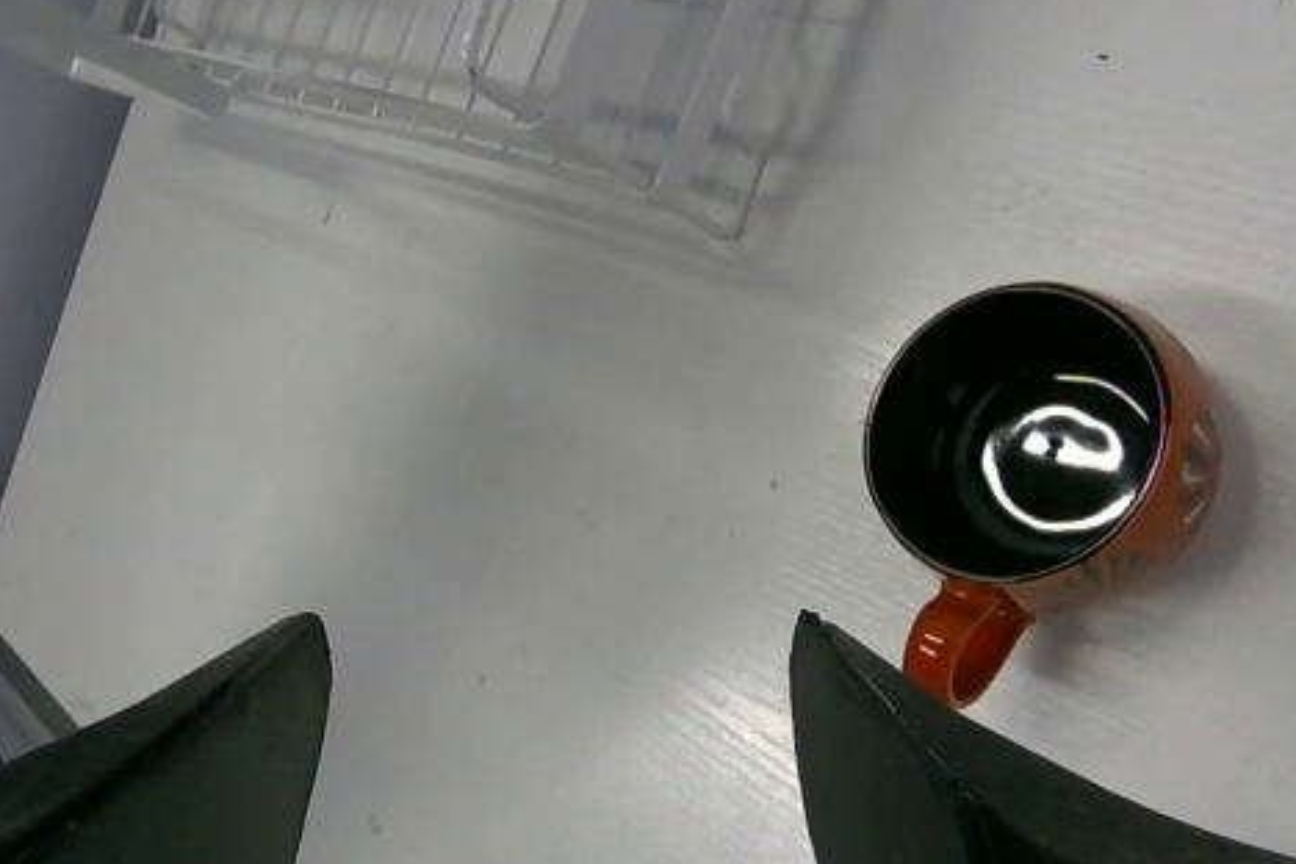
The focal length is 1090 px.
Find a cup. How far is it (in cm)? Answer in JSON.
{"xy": [1042, 425], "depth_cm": 28.8}
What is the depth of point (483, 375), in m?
0.441
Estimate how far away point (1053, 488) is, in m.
0.285
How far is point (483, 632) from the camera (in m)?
0.424
